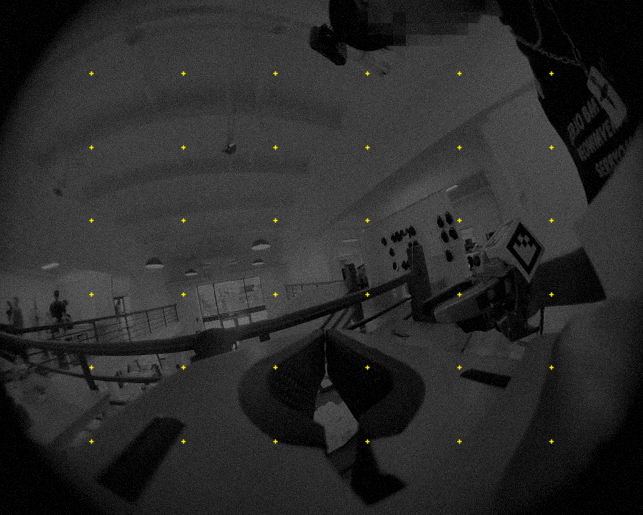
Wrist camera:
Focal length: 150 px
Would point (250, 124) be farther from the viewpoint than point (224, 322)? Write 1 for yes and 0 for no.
0
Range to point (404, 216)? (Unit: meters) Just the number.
3.4
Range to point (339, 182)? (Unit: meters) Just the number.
2.4
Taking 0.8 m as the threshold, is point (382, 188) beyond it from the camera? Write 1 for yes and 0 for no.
1
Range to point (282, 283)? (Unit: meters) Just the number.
6.6
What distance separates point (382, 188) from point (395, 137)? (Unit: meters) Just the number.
0.7
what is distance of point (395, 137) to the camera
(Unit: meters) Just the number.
1.4
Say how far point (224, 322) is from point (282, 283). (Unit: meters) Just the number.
3.2
